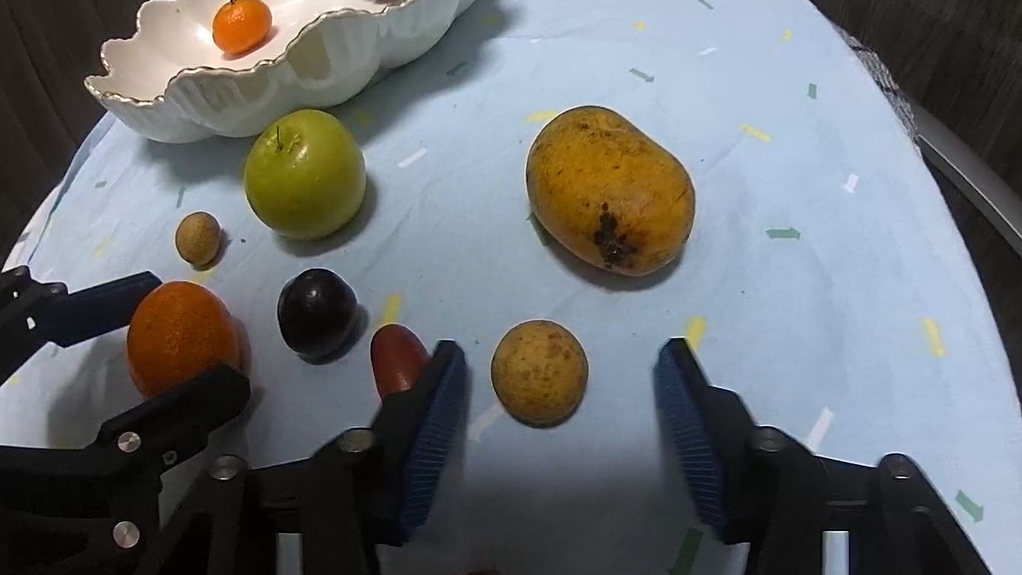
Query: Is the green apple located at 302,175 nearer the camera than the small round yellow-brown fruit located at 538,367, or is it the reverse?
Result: The small round yellow-brown fruit.
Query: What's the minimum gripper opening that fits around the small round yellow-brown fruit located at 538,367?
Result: 24mm.
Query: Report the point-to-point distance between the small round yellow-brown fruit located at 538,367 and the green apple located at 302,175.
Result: 101mm.
